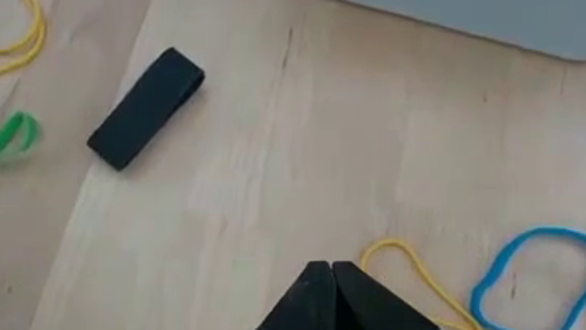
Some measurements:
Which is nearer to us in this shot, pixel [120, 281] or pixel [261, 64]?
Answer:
Going with pixel [120, 281].
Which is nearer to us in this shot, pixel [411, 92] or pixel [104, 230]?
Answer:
Going with pixel [104, 230].
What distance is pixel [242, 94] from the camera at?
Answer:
It's 257 millimetres away.
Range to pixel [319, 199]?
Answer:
That's 242 millimetres.
